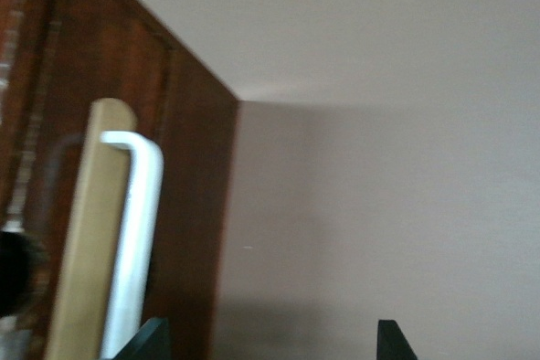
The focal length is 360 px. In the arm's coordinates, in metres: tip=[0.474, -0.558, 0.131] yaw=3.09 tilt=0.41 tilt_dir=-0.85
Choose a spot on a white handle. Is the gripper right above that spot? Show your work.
White handle: pixel (139, 218)
Going straight down, the gripper lands at: (333, 309)
Offset right in the picture ≈ -0.068 m
Offset up in the picture ≈ 0.059 m
Picture right, in the arm's axes = (cos(yaw), sin(yaw)) = (cos(3.09), sin(3.09)) = (-0.999, 0.052)
Picture up, in the arm's axes = (-sin(yaw), cos(yaw)) = (-0.052, -0.999)
Move = offset right × picture right + offset up × picture up = -0.068 × (-0.999, 0.052) + 0.059 × (-0.052, -0.999) = (0.065, -0.062) m
Goal = tip + move = (0.474, -0.558) + (0.065, -0.062) = (0.539, -0.620) m
Distance to move = √(0.065² + (-0.062)²) = 0.090 m
Lined up (within 0.02 m)? 0.090 ≥ 0.02, so no
